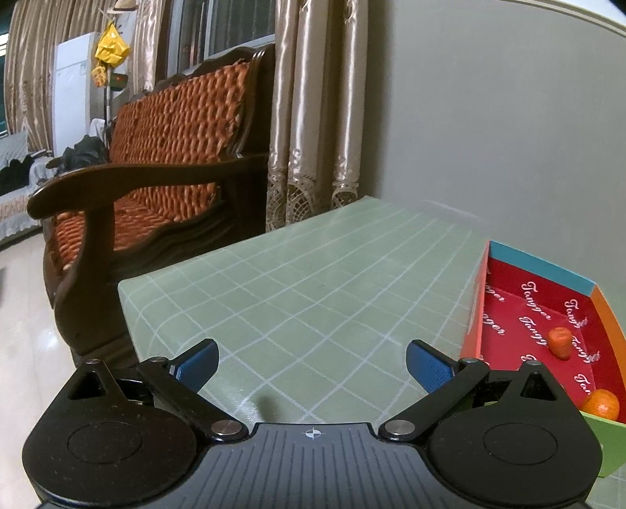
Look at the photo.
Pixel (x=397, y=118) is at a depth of 619 millimeters.
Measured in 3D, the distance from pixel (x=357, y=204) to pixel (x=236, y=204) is 332 millimeters.
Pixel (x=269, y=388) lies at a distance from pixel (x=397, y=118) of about 637 millimeters.
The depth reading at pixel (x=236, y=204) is 754 millimeters.
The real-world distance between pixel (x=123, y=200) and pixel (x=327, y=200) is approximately 1034 millimeters.
